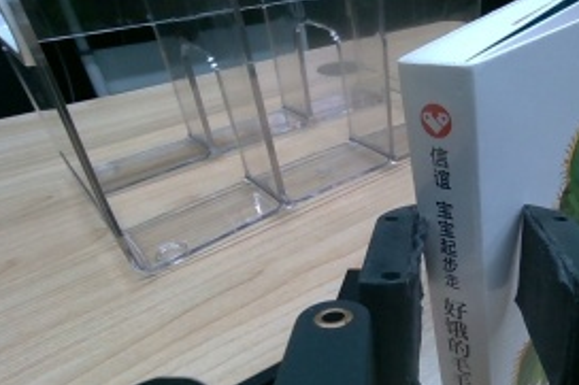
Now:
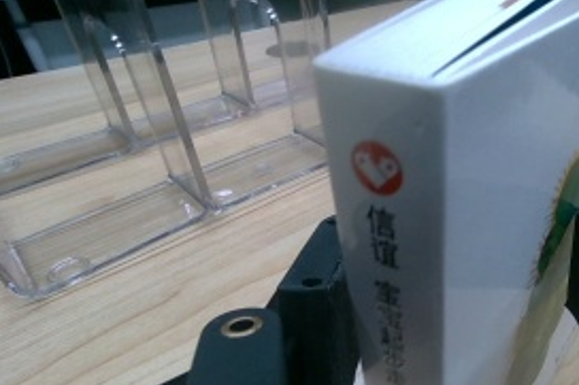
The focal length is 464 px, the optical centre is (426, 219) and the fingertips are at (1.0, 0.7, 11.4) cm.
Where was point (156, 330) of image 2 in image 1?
[247, 300]
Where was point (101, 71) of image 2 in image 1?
[189, 86]
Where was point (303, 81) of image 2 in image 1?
[355, 96]
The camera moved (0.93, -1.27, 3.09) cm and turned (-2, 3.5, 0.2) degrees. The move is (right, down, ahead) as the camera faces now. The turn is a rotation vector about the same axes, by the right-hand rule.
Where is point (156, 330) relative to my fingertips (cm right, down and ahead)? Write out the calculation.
Match in image 1: (247, 300)
Lens distortion: small
Corrected for the turn = (247, 300) rotated by (2, -3.5, -0.2) degrees = (215, 286)
Shift in x = 215 − 156 = 59 px
Pixels from centre = 215 − 426 = -211 px
Depth = (focal length × move right − pixels from centre × move ahead) / shift = (464 × 0.93 − (-211) × 3.09) / 59 = (431.52 − (-651.99)) / 59 = 1083.51 / 59 = 18.4 cm
Right of the camera ≈ -10.9 cm
Down from the camera ≈ 4.4 cm
Offset = (right, down, depth) − fingertips = (-10.9, 4.4, 18.4) − (1.0, 0.7, 11.4) = (-11.9, 3.7, 7.0) cm
Between the fingers? no
